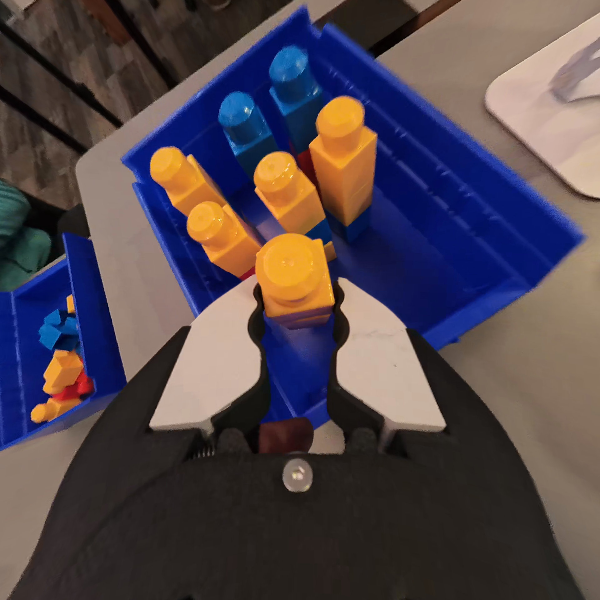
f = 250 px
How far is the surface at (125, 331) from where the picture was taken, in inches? The camera is 12.6 inches from the surface at (125, 331).
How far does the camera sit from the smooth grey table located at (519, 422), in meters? I'd estimate 0.204 meters.
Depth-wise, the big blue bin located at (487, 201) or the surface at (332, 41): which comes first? Going with the big blue bin located at (487, 201).
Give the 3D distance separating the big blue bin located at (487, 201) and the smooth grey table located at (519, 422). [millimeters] About 177 millimeters.
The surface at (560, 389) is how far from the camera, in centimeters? I'd say 20.2 centimeters.
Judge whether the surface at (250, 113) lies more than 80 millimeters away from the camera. yes
